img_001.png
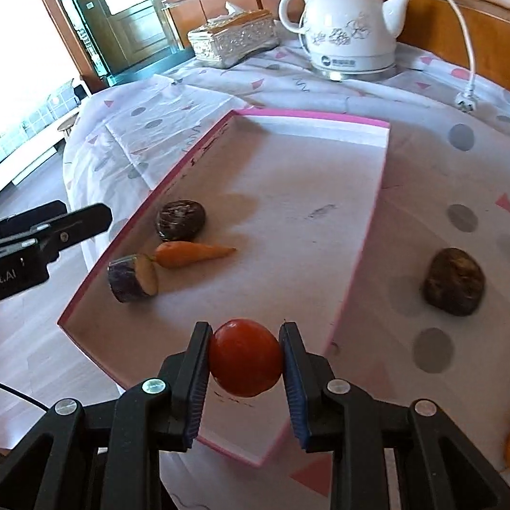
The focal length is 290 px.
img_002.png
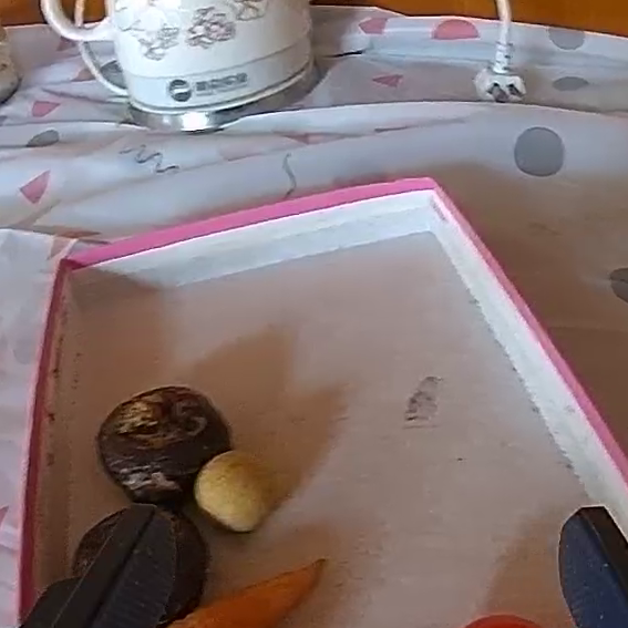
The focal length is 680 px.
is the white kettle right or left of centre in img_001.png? Right
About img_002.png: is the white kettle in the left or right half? Left
